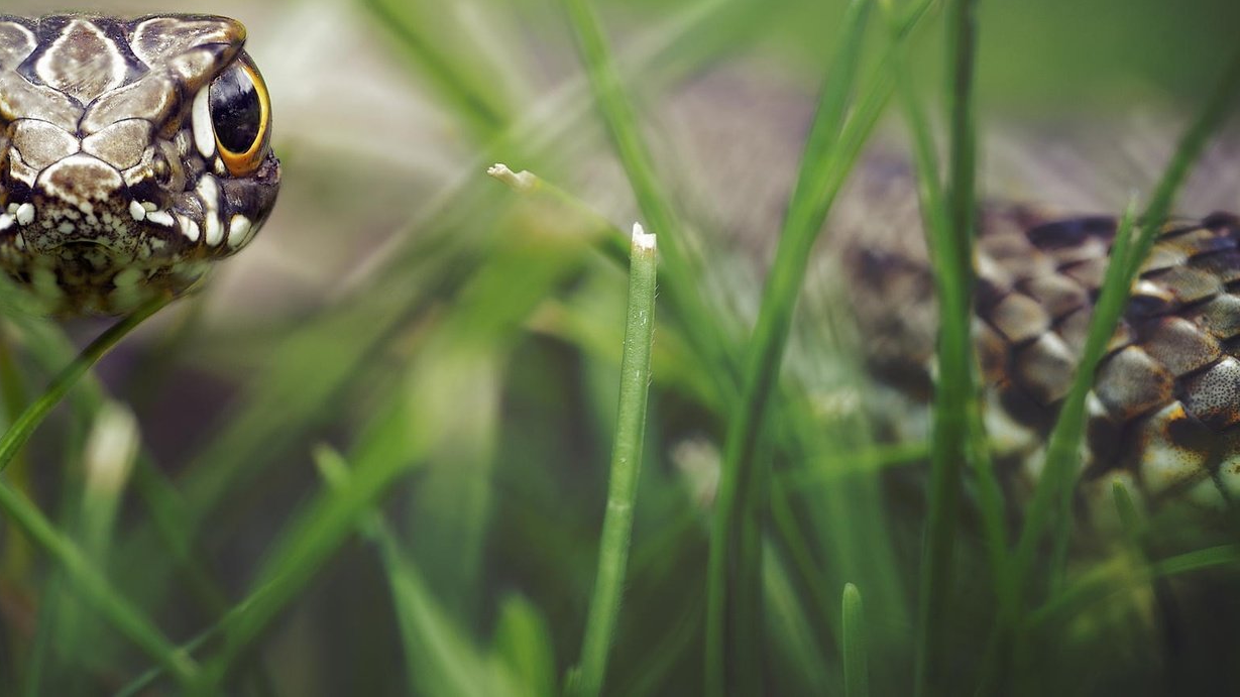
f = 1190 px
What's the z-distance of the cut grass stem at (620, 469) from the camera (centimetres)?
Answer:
~5.8 centimetres.
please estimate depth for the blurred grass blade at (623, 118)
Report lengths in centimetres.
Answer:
~7.6 centimetres.
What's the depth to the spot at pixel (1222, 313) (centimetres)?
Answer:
~6.8 centimetres.
